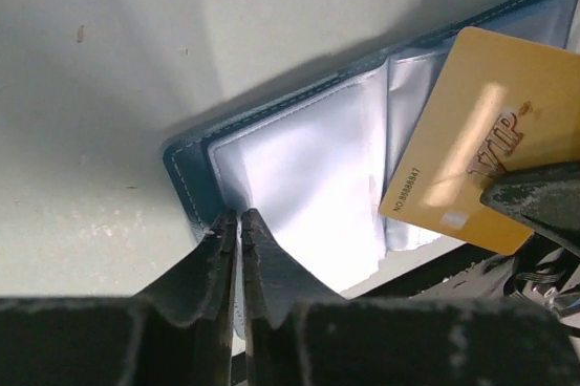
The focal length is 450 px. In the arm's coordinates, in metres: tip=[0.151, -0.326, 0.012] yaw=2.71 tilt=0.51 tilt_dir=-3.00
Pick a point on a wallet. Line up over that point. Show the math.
Wallet: pixel (295, 159)
Spot straight below the gripper: (229, 209)
Gap right in the image ≈ 0.022 m
Gap up in the image ≈ 0.018 m
Image right, in the arm's axes = (cos(yaw), sin(yaw)) = (cos(2.71), sin(2.71)) = (-0.908, 0.418)
Image up, in the arm's axes = (-sin(yaw), cos(yaw)) = (-0.418, -0.908)
Move = gap right × image right + gap up × image up = 0.022 × (-0.908, 0.418) + 0.018 × (-0.418, -0.908) = (-0.028, -0.007) m
New position = tip + move = (0.151, -0.326) + (-0.028, -0.007) = (0.123, -0.333) m
Distance to move = √((-0.028)² + (-0.007)²) = 0.029 m
Lined up already (within 0.02 m)? 0.029 ≥ 0.02, so no
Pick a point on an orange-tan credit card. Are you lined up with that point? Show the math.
Orange-tan credit card: pixel (533, 105)
Spot straight below the gripper: (229, 209)
Gap right in the image ≈ 0.091 m
Gap up in the image ≈ 0.034 m
Image right, in the arm's axes = (cos(yaw), sin(yaw)) = (cos(2.71), sin(2.71)) = (-0.908, 0.418)
Image up, in the arm's axes = (-sin(yaw), cos(yaw)) = (-0.418, -0.908)
Move = gap right × image right + gap up × image up = 0.091 × (-0.908, 0.418) + 0.034 × (-0.418, -0.908) = (-0.097, 0.007) m
New position = tip + move = (0.151, -0.326) + (-0.097, 0.007) = (0.054, -0.319) m
Distance to move = √((-0.097)² + 0.007²) = 0.097 m
Lined up (within 0.02 m)? 0.097 ≥ 0.02, so no
